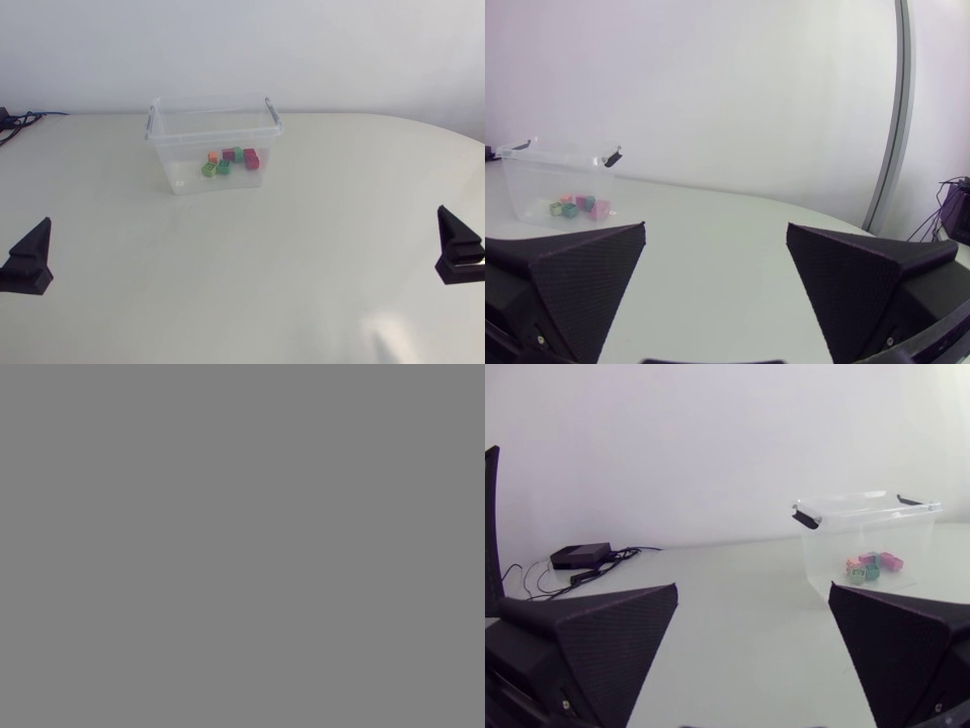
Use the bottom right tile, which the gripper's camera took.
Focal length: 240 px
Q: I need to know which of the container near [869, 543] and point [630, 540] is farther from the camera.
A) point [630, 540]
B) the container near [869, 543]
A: A) point [630, 540]
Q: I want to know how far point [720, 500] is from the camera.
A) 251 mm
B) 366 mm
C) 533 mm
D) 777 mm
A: D) 777 mm
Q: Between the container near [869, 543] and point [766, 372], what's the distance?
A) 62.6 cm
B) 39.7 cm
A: A) 62.6 cm
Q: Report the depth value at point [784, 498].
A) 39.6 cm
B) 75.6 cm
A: B) 75.6 cm
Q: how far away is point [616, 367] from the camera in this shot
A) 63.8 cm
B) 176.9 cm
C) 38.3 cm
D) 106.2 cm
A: A) 63.8 cm
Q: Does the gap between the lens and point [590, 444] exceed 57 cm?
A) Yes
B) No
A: A) Yes
